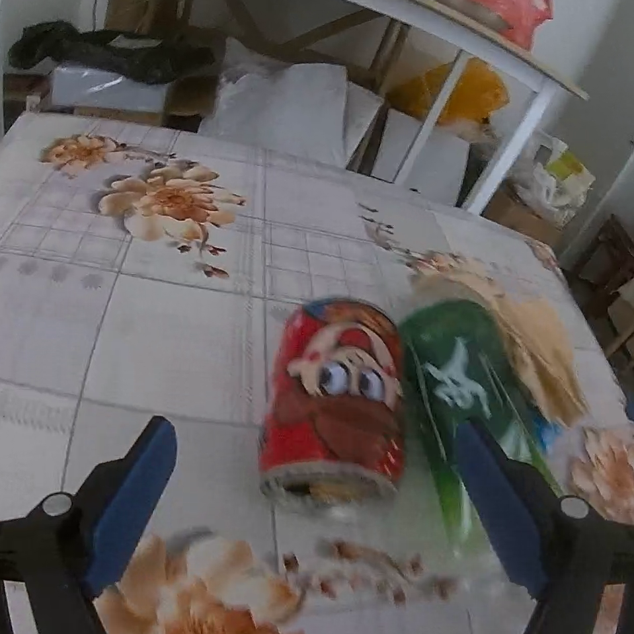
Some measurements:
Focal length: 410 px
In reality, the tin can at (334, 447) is 0.056 m wide.
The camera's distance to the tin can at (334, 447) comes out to 0.144 m.
